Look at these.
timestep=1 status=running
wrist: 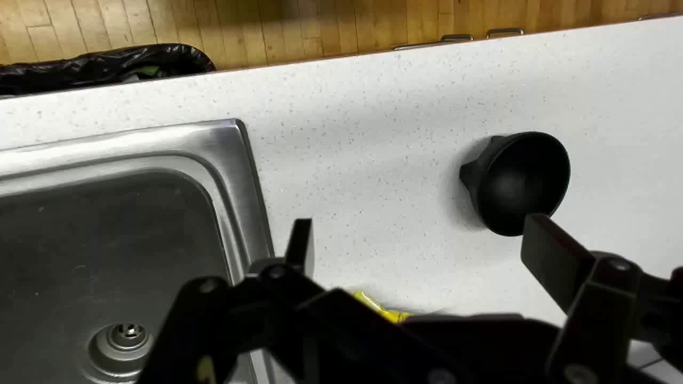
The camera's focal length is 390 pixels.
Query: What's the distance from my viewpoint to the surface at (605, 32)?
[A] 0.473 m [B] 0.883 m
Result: A
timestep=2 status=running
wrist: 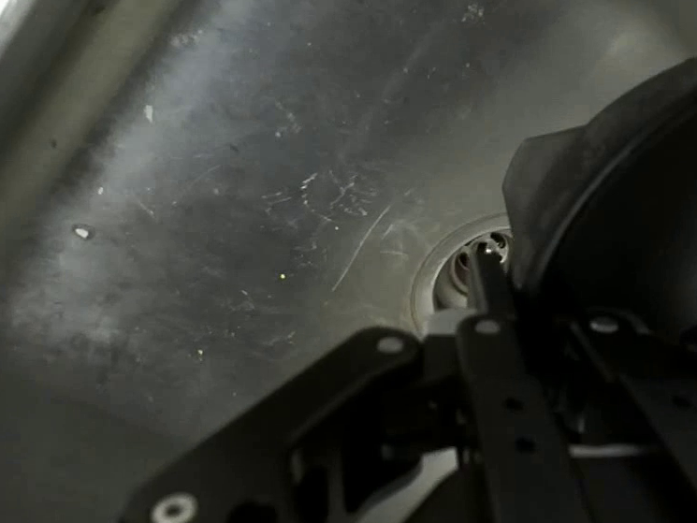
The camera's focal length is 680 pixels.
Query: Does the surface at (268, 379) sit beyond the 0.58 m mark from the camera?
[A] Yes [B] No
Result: B
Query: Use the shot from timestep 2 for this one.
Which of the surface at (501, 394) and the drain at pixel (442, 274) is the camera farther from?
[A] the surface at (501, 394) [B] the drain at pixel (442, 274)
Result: B
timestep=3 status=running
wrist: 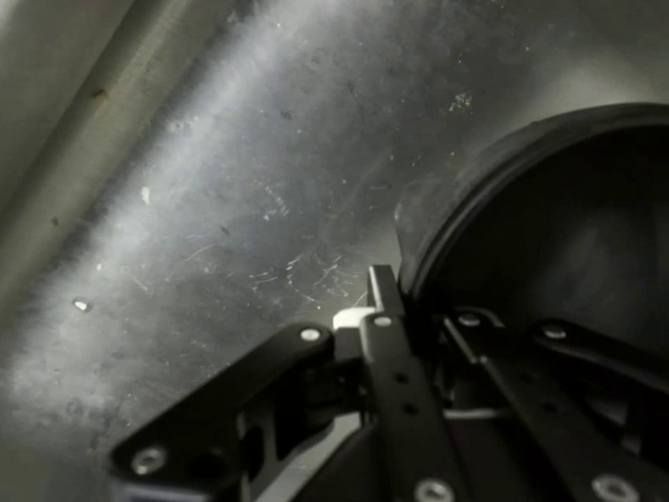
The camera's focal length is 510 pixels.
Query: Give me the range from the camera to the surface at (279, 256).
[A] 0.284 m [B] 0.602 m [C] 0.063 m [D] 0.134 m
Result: A
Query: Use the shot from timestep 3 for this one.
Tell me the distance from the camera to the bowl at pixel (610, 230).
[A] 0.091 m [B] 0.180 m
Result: B
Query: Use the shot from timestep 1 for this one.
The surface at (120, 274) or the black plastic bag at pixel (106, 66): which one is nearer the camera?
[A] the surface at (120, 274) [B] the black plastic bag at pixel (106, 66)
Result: A
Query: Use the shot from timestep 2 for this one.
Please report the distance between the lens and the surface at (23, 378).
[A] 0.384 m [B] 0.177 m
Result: A
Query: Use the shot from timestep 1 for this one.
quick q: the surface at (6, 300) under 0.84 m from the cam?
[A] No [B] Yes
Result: B
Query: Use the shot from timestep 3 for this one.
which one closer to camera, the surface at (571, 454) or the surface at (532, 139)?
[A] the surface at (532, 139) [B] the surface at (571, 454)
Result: B
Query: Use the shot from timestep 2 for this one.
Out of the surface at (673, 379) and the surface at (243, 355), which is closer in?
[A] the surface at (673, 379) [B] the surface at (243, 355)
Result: A
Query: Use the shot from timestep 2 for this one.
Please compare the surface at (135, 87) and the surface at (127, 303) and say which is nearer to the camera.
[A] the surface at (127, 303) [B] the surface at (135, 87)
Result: B
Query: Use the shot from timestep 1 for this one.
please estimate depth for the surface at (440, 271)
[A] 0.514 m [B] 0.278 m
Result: A
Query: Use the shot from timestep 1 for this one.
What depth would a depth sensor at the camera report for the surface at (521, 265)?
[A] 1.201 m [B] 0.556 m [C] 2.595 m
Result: B
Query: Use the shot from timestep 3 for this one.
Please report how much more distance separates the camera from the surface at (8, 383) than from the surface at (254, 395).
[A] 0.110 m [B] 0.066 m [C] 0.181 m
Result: C
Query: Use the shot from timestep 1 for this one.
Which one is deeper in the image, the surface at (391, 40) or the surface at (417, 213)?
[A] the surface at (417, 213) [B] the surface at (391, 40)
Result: B
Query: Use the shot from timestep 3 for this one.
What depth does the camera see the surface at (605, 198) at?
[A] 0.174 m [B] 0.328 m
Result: A
